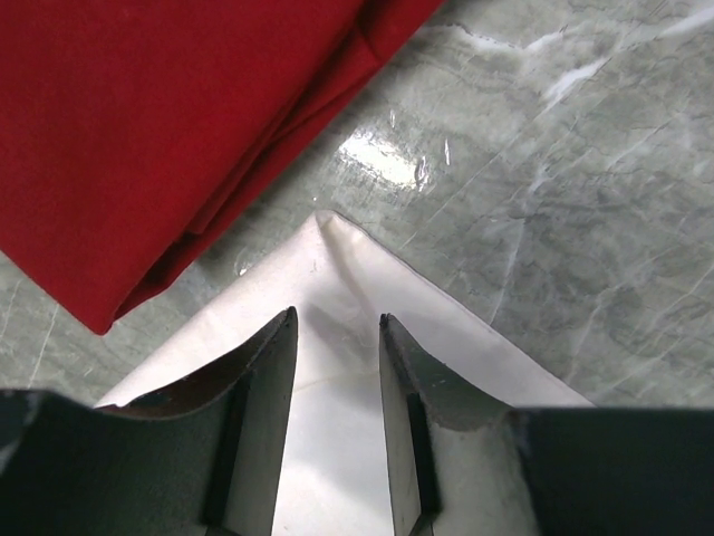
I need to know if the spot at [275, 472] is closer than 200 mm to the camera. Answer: Yes
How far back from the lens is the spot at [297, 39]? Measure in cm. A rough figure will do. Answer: Its depth is about 12 cm.
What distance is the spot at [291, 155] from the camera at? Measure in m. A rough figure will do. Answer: 0.15 m, roughly.
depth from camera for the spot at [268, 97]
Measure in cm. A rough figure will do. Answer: About 12 cm.
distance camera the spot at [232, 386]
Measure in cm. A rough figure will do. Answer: It's about 8 cm away.
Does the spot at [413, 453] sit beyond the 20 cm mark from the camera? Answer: No
